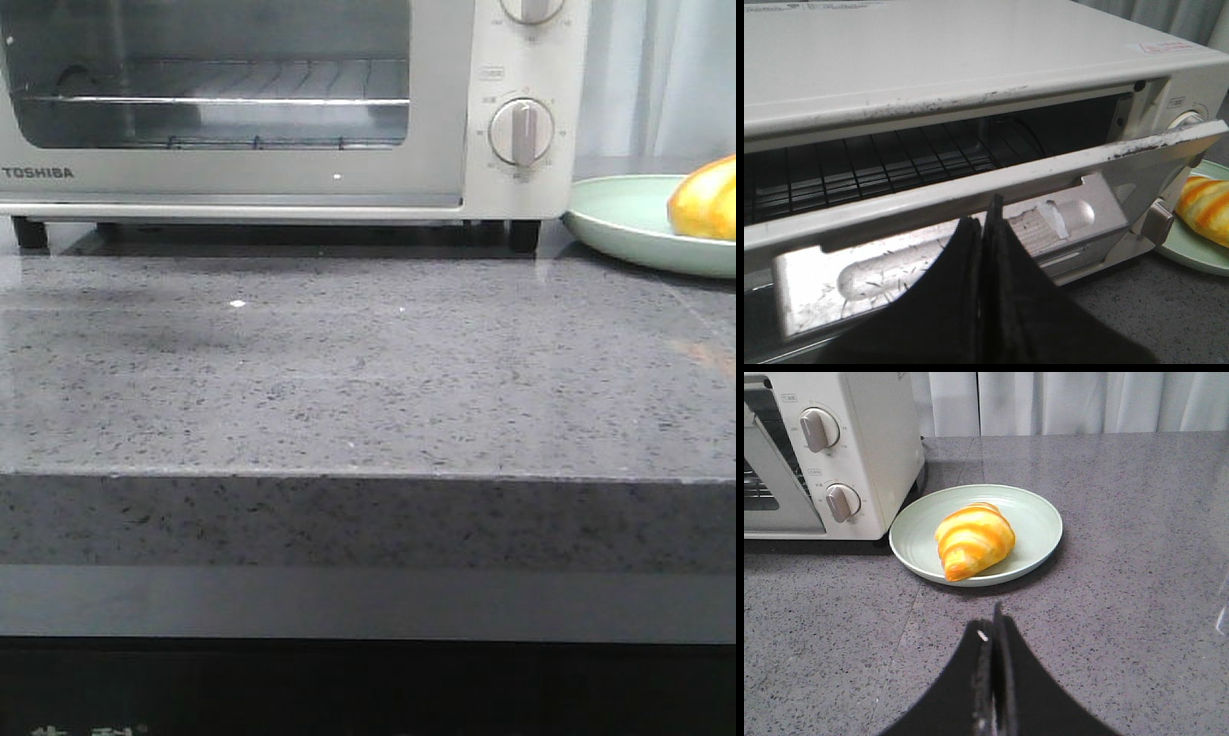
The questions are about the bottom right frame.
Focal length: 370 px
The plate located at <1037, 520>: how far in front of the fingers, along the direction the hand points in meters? about 0.337 m
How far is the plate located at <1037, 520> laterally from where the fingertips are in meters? right: 0.059 m
